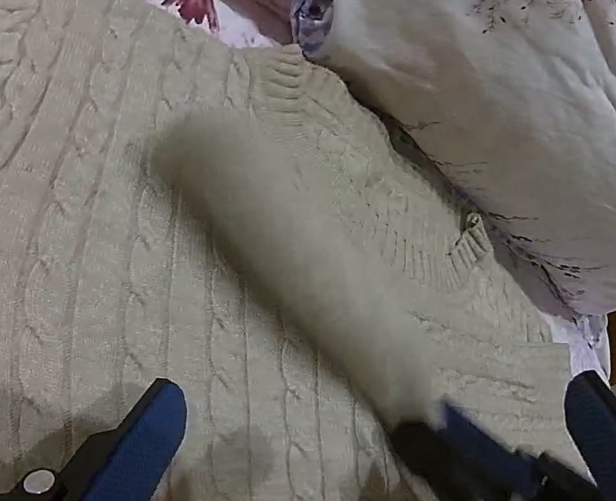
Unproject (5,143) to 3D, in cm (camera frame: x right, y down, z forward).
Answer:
(-8.5, -2.9, 10.8)

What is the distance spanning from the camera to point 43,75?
0.121 metres

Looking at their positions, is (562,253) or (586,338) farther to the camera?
(586,338)

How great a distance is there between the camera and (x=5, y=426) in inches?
3.39

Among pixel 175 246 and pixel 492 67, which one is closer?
pixel 175 246

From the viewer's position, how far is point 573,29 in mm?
195

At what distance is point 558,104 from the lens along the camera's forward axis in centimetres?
22.5

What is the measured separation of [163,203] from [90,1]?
8.3 centimetres

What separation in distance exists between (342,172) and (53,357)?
15.9cm

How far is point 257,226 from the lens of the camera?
0.491 feet

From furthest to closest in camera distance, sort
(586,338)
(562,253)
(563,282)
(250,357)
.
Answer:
(586,338), (563,282), (562,253), (250,357)

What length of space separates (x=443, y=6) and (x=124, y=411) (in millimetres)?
217

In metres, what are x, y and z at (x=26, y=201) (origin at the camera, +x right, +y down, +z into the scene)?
(-0.077, -0.013, 0.110)

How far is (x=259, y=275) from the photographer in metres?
0.160

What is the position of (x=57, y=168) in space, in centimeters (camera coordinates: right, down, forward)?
(-7.3, -2.3, 11.9)

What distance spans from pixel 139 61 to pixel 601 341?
66.3cm

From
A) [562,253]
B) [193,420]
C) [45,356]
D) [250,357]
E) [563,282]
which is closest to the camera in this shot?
[45,356]

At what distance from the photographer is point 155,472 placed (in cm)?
9.4

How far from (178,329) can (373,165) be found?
0.151 meters

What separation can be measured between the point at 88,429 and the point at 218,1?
0.197 metres

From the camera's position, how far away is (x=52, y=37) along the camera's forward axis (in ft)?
0.412

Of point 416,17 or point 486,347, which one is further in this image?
point 486,347

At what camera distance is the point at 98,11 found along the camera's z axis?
14.1cm
